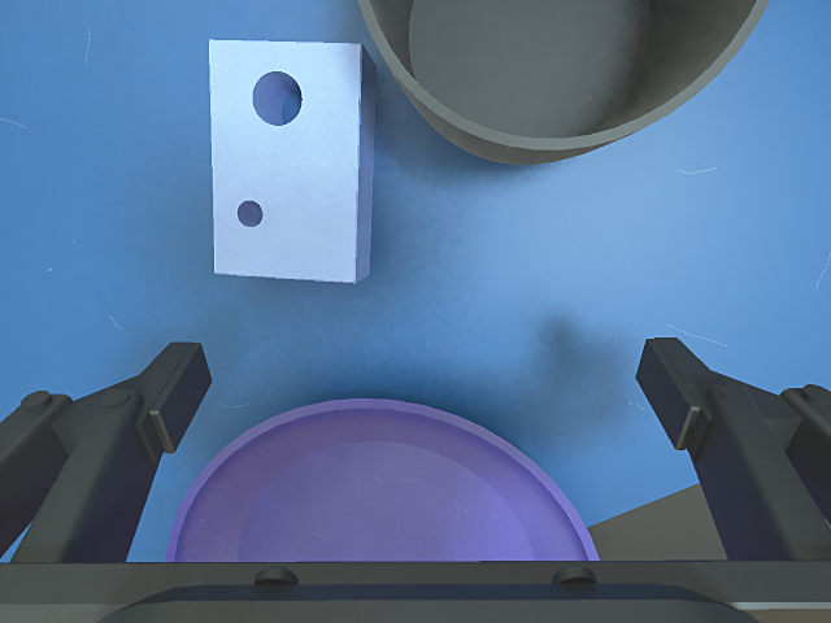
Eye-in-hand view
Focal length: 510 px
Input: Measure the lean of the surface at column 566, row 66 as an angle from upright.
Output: 90°.
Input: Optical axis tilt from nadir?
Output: 12°.
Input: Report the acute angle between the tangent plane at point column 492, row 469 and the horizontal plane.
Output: 27°.
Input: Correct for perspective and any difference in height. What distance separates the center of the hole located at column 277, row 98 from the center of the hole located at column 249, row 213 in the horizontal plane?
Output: 3.5 centimeters.
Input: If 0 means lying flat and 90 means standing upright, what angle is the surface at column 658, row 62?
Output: 85°.
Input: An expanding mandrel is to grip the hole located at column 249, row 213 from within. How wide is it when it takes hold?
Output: 0.8 centimeters.
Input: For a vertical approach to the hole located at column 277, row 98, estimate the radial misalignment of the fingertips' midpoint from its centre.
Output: 8.2 centimeters.
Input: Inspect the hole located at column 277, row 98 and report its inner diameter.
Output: 1.5 centimeters.
